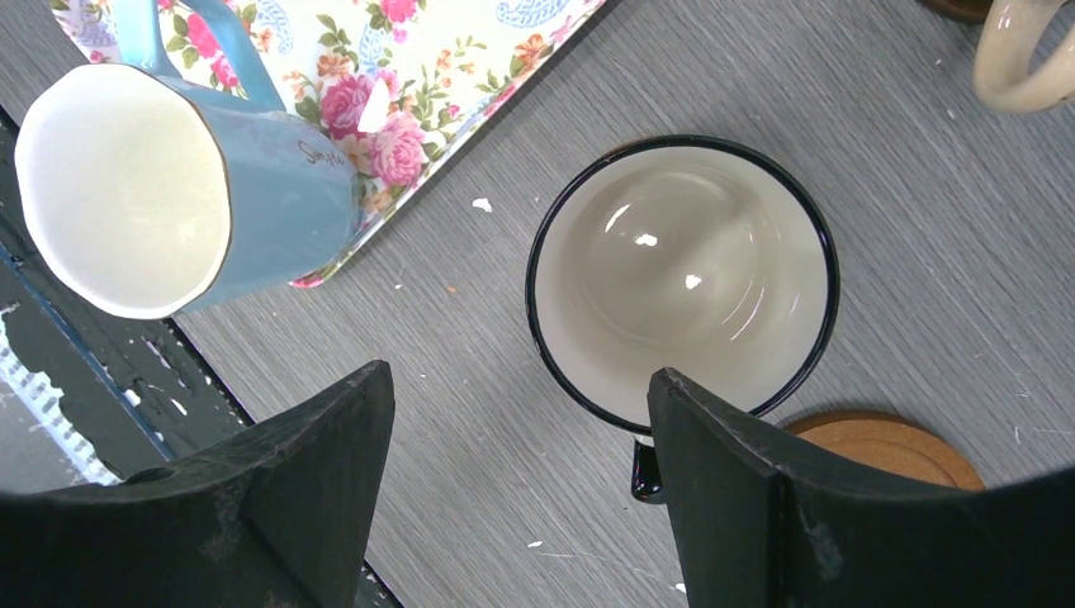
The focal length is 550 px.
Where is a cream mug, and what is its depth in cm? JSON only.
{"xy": [685, 272], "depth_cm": 25.0}
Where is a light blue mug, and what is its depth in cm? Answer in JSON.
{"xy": [273, 190], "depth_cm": 19.4}
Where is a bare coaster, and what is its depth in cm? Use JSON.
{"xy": [894, 450], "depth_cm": 24.3}
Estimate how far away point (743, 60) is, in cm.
23.5
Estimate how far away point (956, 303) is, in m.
0.24
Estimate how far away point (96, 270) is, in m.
0.19
